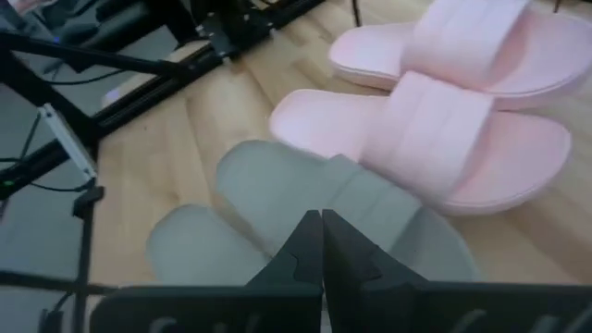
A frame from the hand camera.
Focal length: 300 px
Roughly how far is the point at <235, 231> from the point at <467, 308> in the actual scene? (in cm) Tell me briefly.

Straight line: 25.0cm.

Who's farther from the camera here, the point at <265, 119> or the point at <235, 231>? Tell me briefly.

The point at <265, 119> is more distant.

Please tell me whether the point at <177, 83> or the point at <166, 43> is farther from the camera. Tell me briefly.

The point at <166, 43> is deeper.

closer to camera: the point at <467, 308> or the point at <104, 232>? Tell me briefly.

the point at <467, 308>

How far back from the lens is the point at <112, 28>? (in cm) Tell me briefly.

Approximately 83.1cm.

